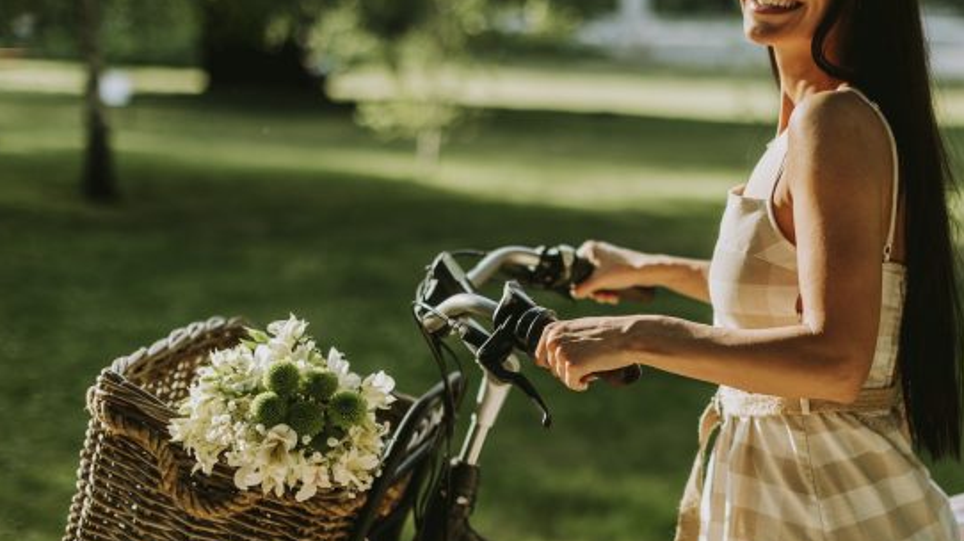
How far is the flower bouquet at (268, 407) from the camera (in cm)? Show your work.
Edge pixels: (197, 368), (381, 465)
True size ≈ 29.4 cm
Apparent size = √((381 - 197)² + (465 - 368)²) = 208 px
Focal length ≈ 1480 px
Depth = focal length · true size / apparent size = 1480 · 29.4 / 208 = 209.2 cm
